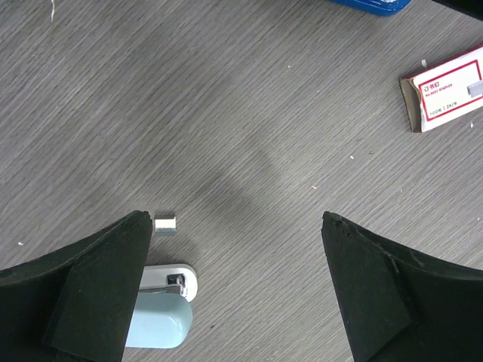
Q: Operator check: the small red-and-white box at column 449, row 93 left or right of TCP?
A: Right!
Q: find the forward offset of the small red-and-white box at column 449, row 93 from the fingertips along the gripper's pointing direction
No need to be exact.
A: Close to 9 cm.
